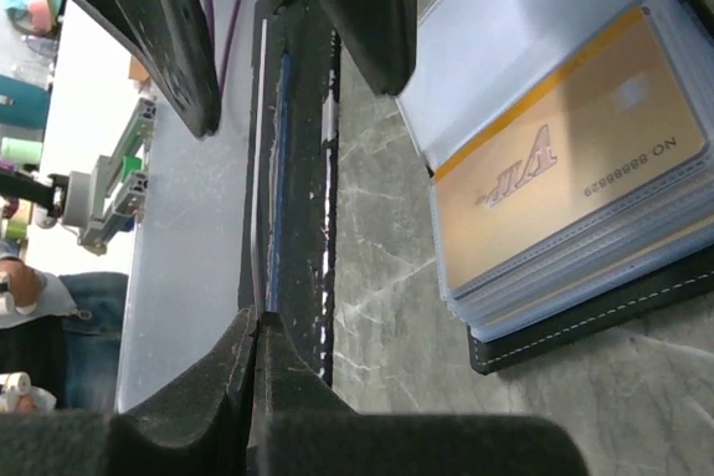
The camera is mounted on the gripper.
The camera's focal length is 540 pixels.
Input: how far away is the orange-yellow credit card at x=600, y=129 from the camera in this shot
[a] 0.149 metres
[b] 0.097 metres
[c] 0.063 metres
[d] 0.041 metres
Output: a
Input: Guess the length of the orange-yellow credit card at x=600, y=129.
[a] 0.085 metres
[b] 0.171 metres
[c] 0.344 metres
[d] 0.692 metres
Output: a
